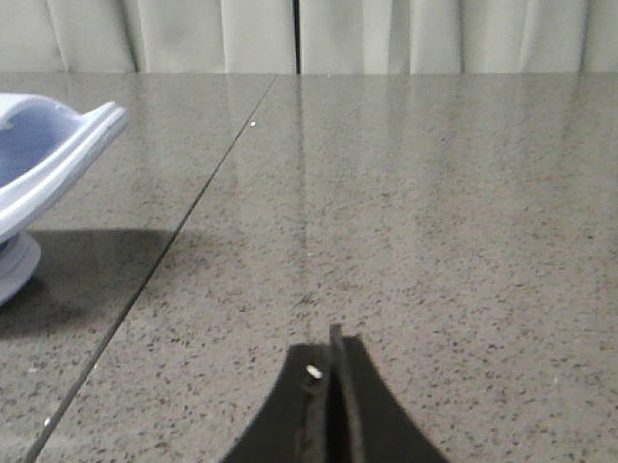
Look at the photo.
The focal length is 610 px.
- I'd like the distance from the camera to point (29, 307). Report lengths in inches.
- about 11.6 inches
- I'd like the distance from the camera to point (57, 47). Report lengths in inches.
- about 29.7 inches
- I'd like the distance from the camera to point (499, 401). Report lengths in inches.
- about 9.0 inches
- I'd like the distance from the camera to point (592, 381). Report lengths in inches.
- about 9.3 inches
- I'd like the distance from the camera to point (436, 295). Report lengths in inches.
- about 11.6 inches
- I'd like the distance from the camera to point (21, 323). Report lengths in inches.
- about 11.1 inches
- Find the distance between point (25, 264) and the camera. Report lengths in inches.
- about 11.7 inches
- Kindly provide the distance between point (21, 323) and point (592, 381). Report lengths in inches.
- about 9.7 inches
